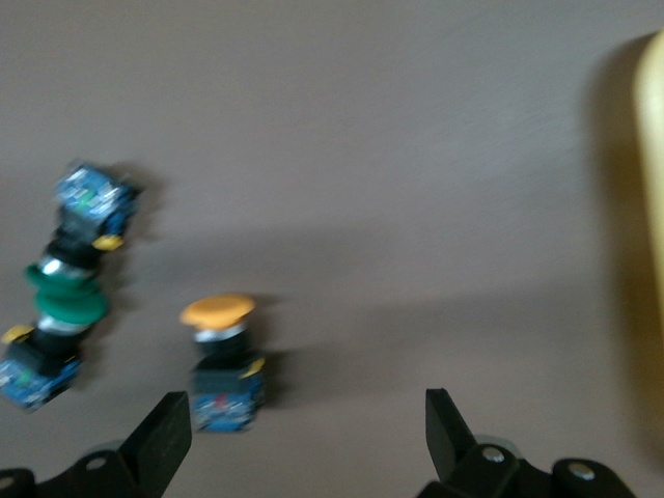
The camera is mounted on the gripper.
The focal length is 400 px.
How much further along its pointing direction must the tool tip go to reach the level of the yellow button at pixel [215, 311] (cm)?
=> 7.2 cm
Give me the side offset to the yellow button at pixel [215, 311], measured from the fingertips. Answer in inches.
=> left 2.3 in
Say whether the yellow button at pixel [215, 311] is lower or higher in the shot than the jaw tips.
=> higher
